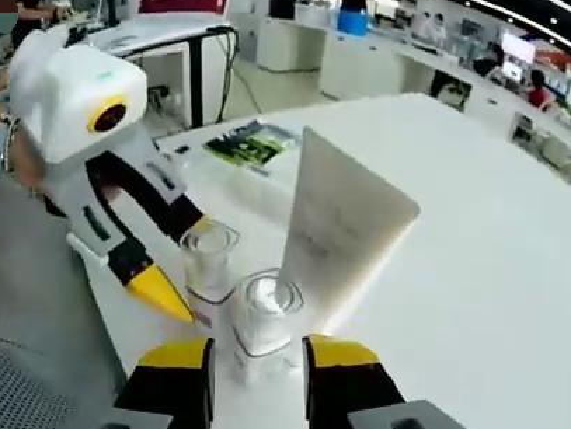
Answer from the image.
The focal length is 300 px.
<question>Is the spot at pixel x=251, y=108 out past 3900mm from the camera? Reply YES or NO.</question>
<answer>NO</answer>
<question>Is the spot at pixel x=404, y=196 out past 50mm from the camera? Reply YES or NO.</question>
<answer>YES</answer>
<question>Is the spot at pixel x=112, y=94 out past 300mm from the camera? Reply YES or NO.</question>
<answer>NO</answer>
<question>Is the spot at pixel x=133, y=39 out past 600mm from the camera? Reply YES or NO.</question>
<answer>NO</answer>
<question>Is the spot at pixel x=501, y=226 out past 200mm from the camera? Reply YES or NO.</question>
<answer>YES</answer>
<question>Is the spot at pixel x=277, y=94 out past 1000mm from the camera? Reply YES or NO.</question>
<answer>YES</answer>
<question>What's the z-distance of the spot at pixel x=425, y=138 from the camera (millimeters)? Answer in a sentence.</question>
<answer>In camera coordinates, the spot at pixel x=425, y=138 has a depth of 634mm.</answer>
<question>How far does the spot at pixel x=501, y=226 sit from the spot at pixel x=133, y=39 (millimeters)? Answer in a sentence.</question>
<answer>distance from the spot at pixel x=133, y=39 to the spot at pixel x=501, y=226 is roughly 693mm</answer>
